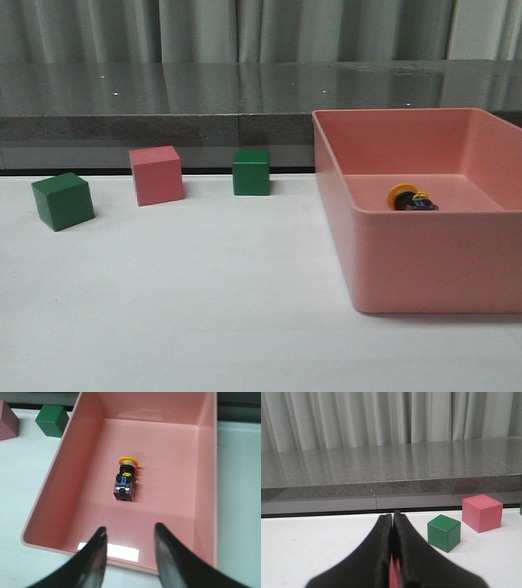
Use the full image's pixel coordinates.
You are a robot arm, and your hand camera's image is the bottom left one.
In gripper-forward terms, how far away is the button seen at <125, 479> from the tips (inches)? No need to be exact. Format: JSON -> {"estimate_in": 9}
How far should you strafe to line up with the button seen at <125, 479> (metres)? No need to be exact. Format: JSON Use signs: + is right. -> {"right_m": -0.01}
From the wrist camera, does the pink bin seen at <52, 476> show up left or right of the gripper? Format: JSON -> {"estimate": "left"}
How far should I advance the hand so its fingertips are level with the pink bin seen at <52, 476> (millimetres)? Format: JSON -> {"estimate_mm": 187}
